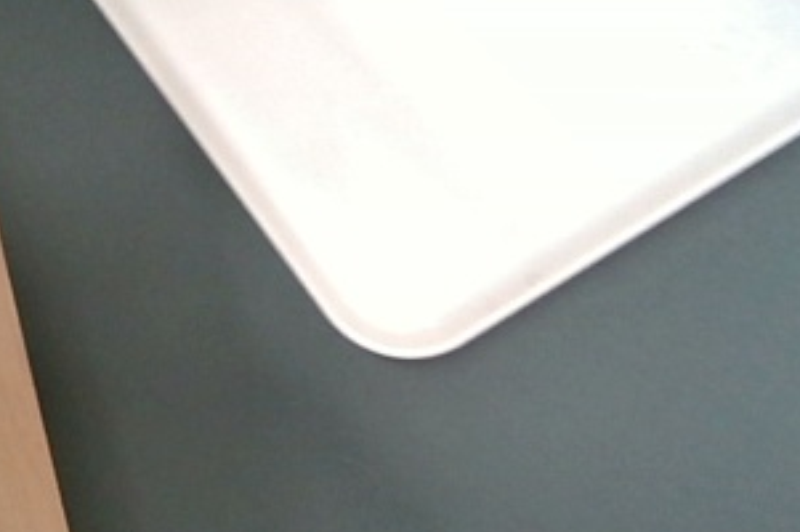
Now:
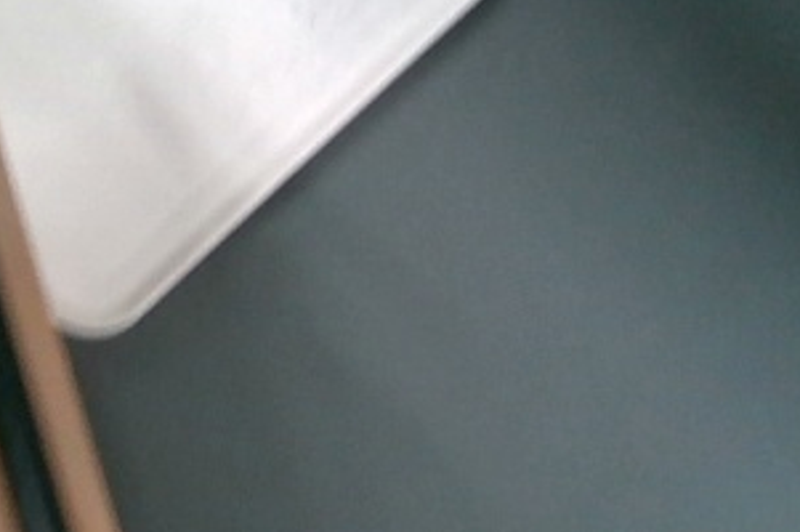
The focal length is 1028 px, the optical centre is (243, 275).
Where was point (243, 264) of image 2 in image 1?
[603, 303]
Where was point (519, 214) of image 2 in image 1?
out of view
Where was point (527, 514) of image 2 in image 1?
out of view
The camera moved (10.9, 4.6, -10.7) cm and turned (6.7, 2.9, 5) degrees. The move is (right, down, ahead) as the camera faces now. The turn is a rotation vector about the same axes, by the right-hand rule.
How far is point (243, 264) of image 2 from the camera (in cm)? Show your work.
Match in image 1: (603, 303)
Lens distortion: small
With the camera's turn undone = (603, 303) rotated by (-6.7, -2.9, -5) degrees = (555, 393)
Disparity in x = 555 − 243 = 312 px
Pixels from centre = 555 − 243 = 312 px
Depth = (focal length × move right − pixels from centre × move ahead) / disparity = (1028 × 10.9 − 312 × (-10.7)) / 312 = (11205.2 − (-3338.4)) / 312 = 14543.6 / 312 = 46.6 cm
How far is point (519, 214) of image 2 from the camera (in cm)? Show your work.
Match in image 1: out of view, so can't triangulate
Depth by eye ≈ 43.4 cm
